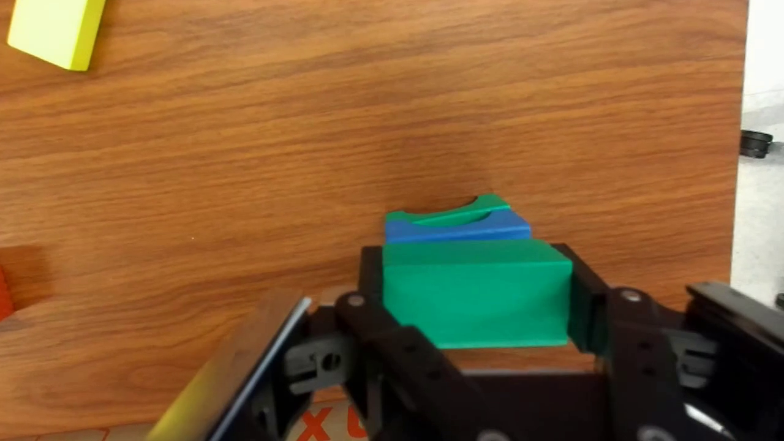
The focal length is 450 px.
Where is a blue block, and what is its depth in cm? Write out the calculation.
Pixel: (471, 231)
Endpoints: (385, 228), (527, 223)
Size in pixels = √((527 − 385)² + (228 − 223)²) = 142 px
Physical size ≈ 6.2 cm
Distance from the camera = focal length × physical size ÷ size in pixels = 450 × 6.2 ÷ 142 = 19.6 cm
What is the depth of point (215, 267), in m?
0.247
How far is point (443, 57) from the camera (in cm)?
22.0
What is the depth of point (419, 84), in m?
0.223
